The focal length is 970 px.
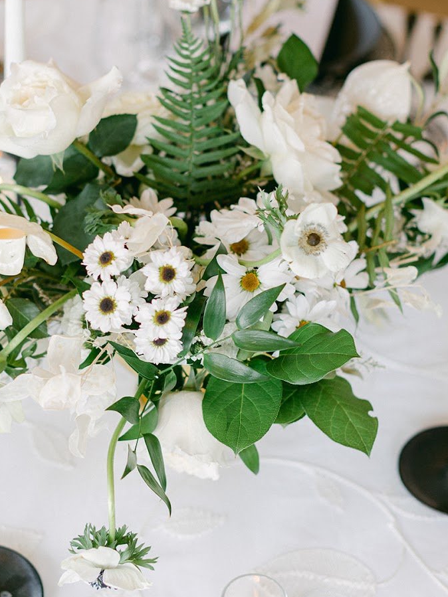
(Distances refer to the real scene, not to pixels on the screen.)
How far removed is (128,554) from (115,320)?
179mm

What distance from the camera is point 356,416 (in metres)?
0.85

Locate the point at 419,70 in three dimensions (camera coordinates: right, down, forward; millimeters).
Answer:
(303, -355, 1513)

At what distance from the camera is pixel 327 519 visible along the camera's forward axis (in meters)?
1.00

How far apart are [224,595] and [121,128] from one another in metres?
0.44

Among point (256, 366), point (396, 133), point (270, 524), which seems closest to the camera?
point (256, 366)

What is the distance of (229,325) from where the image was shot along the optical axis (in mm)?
816

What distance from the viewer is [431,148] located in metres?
1.32

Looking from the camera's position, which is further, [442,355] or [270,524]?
[442,355]

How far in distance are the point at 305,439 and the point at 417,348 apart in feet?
0.66

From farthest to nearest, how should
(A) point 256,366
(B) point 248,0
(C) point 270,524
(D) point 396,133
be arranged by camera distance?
(B) point 248,0 > (D) point 396,133 > (C) point 270,524 > (A) point 256,366

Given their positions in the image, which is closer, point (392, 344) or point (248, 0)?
point (392, 344)

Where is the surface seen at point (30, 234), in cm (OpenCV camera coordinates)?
(-15, -5, 75)

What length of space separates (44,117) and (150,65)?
75cm

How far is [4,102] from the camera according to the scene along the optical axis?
81 centimetres

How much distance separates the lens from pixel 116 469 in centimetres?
102

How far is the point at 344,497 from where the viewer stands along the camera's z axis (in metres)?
1.02

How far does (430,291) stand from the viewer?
4.16ft

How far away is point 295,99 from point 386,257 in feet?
0.58

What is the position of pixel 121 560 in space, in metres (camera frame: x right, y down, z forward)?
(-0.08, 0.20, 0.74)

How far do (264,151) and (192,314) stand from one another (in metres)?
0.18

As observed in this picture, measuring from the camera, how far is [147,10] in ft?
4.91

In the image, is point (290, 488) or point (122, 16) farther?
point (122, 16)
